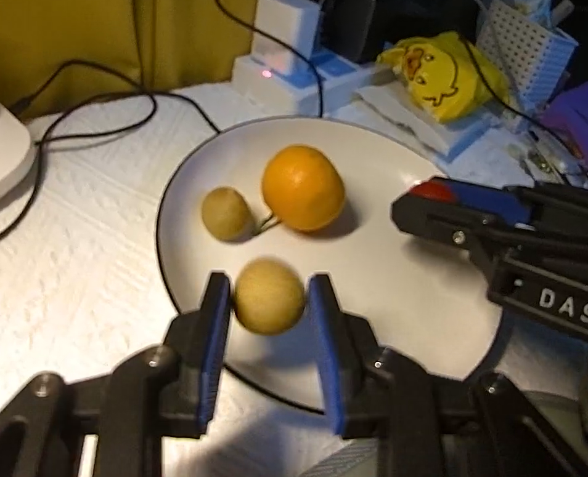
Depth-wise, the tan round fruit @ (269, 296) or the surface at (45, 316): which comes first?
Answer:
The tan round fruit @ (269, 296)
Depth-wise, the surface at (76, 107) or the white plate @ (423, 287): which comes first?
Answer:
The white plate @ (423, 287)
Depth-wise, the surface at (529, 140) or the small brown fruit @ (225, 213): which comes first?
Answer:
The small brown fruit @ (225, 213)
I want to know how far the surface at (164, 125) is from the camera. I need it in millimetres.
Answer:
243 mm
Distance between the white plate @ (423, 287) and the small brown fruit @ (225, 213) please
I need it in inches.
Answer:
4.3 in
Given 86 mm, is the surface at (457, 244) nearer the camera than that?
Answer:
Nope
